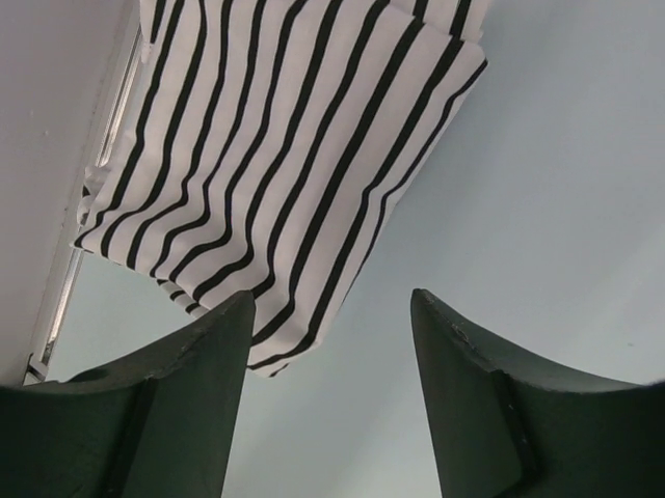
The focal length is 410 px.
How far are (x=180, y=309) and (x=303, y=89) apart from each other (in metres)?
0.17

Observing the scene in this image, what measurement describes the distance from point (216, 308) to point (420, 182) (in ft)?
0.43

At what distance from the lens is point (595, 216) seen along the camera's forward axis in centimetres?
18.7

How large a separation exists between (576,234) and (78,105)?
341mm

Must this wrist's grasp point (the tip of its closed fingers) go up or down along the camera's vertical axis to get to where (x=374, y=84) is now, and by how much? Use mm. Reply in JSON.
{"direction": "up", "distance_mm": 92}

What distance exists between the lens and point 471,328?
10.3cm

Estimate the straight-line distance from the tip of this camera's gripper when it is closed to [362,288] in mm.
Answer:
82

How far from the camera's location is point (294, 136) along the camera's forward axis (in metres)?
0.20

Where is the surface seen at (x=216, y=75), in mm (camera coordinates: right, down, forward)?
(-65, -97, 221)

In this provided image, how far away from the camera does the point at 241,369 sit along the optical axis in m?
0.13

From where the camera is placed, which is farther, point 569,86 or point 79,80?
point 79,80

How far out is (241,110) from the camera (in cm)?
21.7

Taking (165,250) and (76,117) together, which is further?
(76,117)

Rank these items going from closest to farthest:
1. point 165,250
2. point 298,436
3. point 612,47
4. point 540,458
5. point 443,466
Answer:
point 540,458 < point 443,466 < point 612,47 < point 165,250 < point 298,436

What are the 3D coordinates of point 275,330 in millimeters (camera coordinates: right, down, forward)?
(-31, 41, 211)

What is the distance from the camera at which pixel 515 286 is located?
20.3cm

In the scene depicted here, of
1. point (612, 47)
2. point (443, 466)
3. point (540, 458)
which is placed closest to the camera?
point (540, 458)

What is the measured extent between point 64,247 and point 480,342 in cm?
35.2

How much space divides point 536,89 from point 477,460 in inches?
6.69

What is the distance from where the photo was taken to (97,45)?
28.9 cm

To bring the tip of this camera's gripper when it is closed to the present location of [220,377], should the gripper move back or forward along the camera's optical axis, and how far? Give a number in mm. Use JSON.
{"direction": "back", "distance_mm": 42}

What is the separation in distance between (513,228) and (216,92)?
0.17m

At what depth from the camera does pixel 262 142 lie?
212 millimetres

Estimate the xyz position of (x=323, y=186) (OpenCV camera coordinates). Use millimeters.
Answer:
(-6, -32, 195)

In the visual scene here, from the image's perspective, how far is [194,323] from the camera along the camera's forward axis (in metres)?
0.11

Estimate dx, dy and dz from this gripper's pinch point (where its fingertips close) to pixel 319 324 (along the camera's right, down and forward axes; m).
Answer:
(-0.007, 0.019, 0.059)
